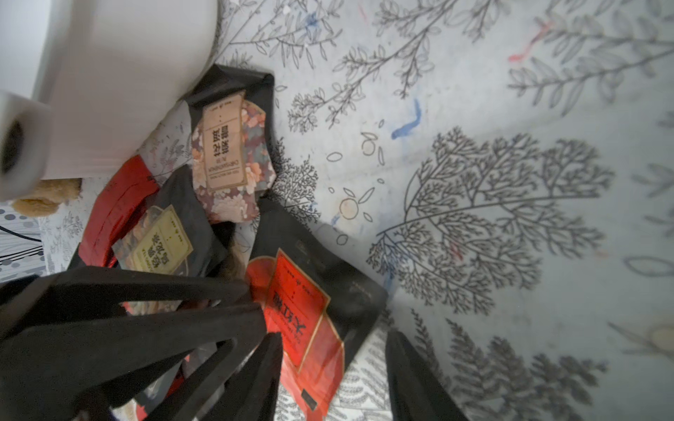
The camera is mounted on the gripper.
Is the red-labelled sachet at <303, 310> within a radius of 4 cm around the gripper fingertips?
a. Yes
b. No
a. Yes
